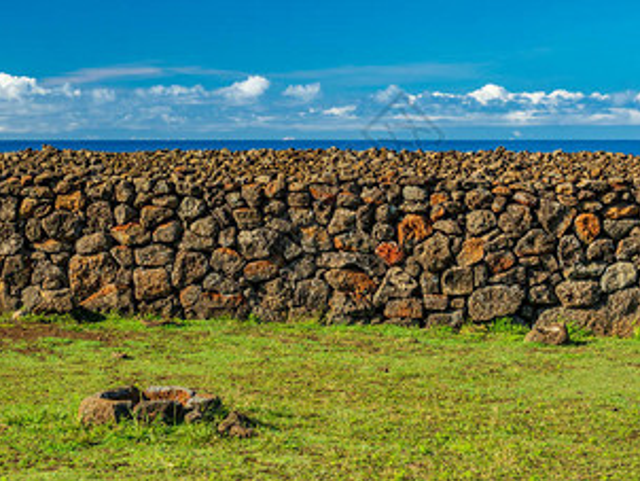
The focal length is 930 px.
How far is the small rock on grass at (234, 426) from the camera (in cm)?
701.2
